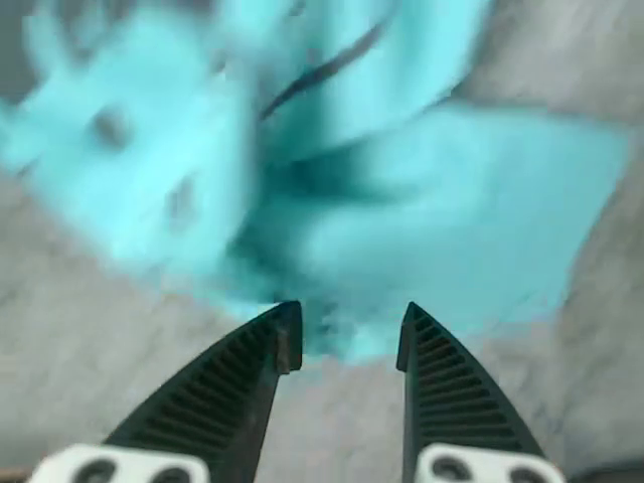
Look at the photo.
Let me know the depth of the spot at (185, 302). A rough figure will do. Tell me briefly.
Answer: Around 7 inches.
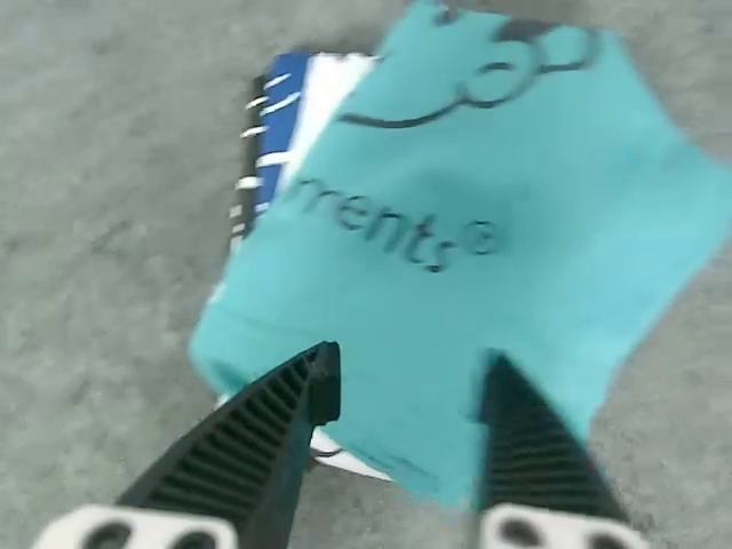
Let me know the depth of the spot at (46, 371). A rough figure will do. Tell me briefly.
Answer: Around 10 inches.
